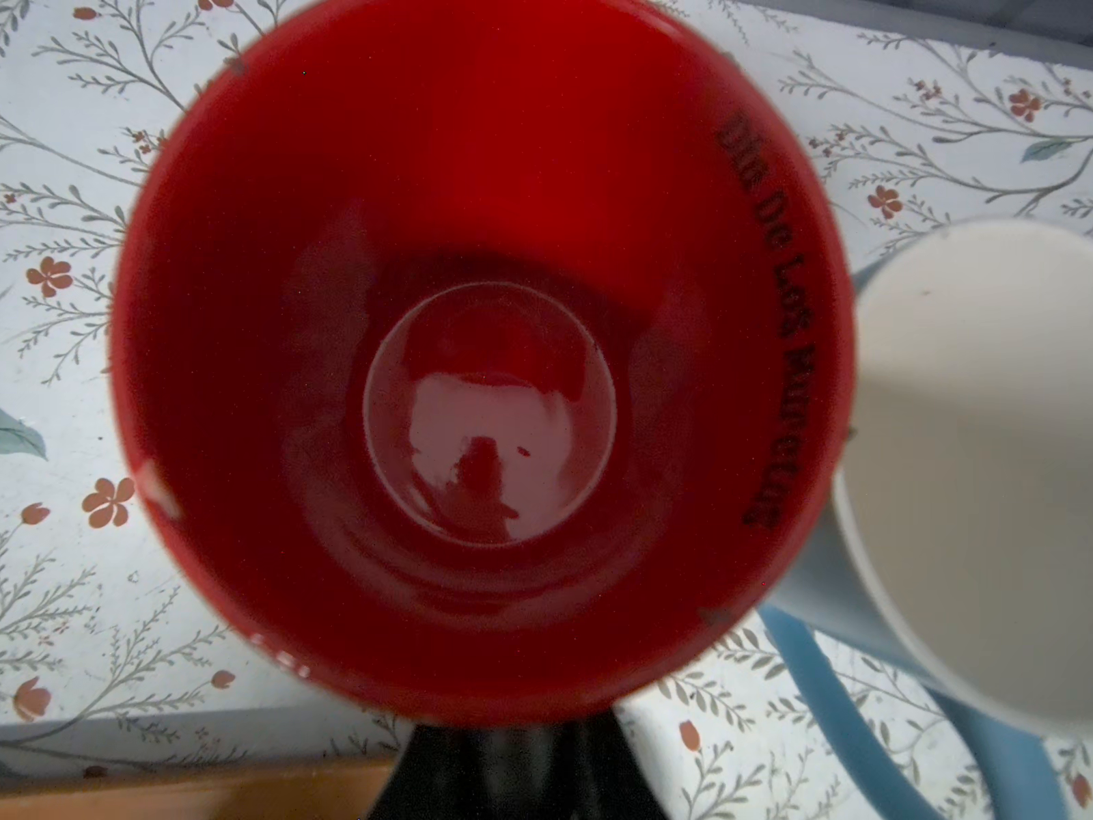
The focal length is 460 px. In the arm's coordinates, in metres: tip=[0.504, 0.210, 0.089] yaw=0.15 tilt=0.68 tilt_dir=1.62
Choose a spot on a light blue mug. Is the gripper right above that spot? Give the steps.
Light blue mug: pixel (1003, 326)
Spot straight below the gripper: (512, 662)
Offset right in the picture: about 0.110 m
Offset up in the picture: about 0.066 m
Picture right, in the arm's axes = (cos(yaw), sin(yaw)) = (cos(0.15), sin(0.15)) = (0.989, 0.149)
Picture up, in the arm's axes = (-sin(yaw), cos(yaw)) = (-0.149, 0.989)
Move = offset right * picture right + offset up * picture up = 0.110 * (0.989, 0.149) + 0.066 * (-0.149, 0.989) = (0.099, 0.082) m
New position = tip + move = (0.504, 0.210) + (0.099, 0.082) = (0.603, 0.292) m
Length of the move = sqrt(0.099^2 + 0.082^2) = 0.129 m
Lined up (within 0.02 m)? 0.129 >= 0.02, so no
